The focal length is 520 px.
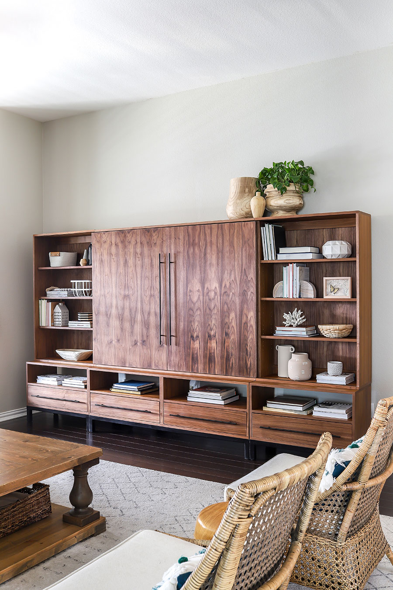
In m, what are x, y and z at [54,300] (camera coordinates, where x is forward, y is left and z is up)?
(5.40, 1.48, -0.05)

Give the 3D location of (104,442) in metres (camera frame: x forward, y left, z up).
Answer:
(4.41, 0.78, -1.26)

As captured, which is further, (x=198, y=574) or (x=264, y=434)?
(x=264, y=434)

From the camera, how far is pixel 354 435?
3.57 metres

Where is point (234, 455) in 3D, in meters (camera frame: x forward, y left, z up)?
(4.05, -0.29, -1.25)

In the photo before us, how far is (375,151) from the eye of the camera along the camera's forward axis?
13.0ft

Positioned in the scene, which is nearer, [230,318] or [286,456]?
[286,456]

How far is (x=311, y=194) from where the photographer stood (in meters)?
4.21

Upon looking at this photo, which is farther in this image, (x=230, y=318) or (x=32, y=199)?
(x=32, y=199)

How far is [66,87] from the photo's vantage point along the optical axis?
4.71 meters

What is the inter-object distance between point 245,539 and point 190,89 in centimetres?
435

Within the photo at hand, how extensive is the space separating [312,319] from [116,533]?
2.25 m

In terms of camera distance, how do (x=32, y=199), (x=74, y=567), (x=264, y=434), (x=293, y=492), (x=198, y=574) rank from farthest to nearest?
(x=32, y=199) → (x=264, y=434) → (x=74, y=567) → (x=293, y=492) → (x=198, y=574)

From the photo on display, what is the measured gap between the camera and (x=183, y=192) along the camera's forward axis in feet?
15.9

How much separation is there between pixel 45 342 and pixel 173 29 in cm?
330

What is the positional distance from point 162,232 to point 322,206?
1352 mm

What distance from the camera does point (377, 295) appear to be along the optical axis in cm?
396

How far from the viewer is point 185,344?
4.36 meters

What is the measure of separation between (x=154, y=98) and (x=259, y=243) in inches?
78.2

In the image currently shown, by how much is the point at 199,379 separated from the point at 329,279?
1293mm

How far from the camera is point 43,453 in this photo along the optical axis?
110 inches

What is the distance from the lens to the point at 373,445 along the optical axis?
73.1 inches

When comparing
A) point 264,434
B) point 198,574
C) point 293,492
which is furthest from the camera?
point 264,434
